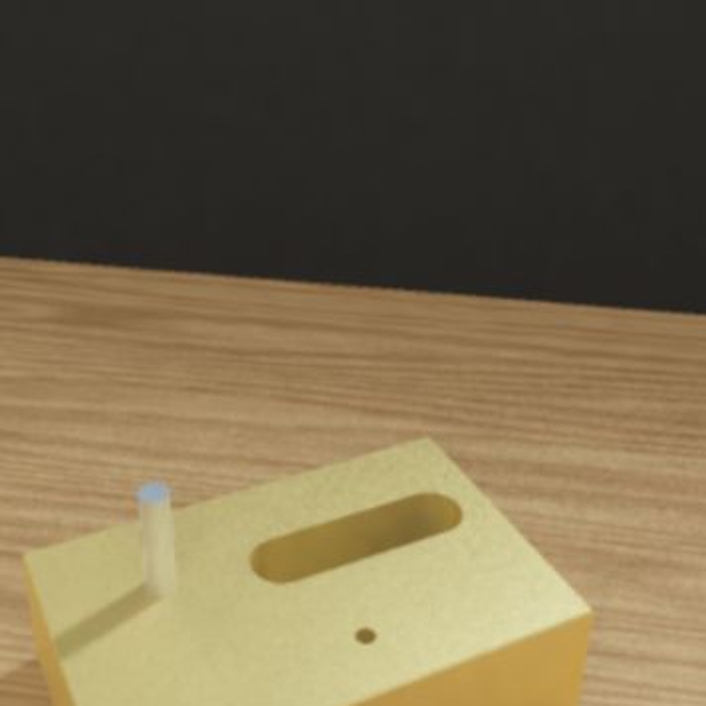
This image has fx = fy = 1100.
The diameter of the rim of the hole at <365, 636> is 0.5 cm.
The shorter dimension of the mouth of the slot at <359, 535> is 1.6 cm.
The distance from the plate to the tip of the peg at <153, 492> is 2.6 cm.
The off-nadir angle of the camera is 58°.
